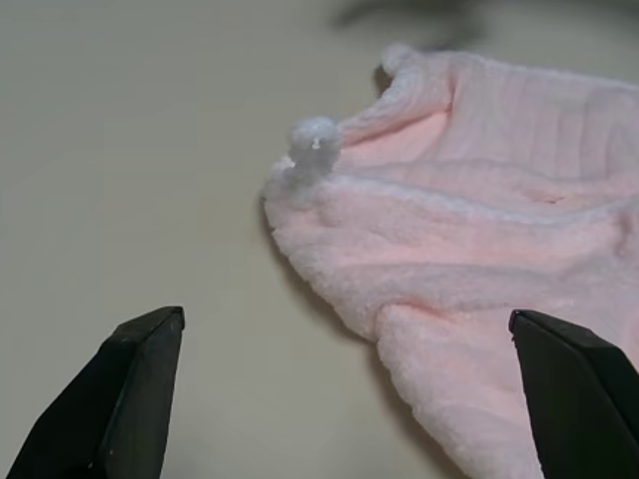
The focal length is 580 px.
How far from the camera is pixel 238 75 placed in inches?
15.38

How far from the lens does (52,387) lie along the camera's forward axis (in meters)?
0.228

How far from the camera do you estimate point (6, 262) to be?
273mm

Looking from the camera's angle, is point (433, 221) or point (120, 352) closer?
point (120, 352)

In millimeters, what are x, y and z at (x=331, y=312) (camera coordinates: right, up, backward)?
(5, -33, -255)

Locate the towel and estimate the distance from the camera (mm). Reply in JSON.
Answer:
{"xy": [554, 252], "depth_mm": 283}

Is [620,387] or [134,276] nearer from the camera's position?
[620,387]

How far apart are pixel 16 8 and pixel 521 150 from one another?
39.9 centimetres

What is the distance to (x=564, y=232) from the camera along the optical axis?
29.1 centimetres

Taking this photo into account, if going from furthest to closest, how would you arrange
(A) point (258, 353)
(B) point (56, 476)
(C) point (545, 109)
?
(C) point (545, 109) > (A) point (258, 353) > (B) point (56, 476)

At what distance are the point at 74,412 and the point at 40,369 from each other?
0.177m

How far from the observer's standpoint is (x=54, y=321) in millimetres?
250

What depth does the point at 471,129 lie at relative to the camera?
351mm

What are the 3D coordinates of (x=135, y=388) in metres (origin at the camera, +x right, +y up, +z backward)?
(-0.029, -0.023, -0.088)

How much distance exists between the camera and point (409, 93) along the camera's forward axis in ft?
1.148

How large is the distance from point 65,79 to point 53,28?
0.256 feet

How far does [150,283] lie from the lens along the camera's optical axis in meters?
0.266

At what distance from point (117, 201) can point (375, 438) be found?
18.3 cm
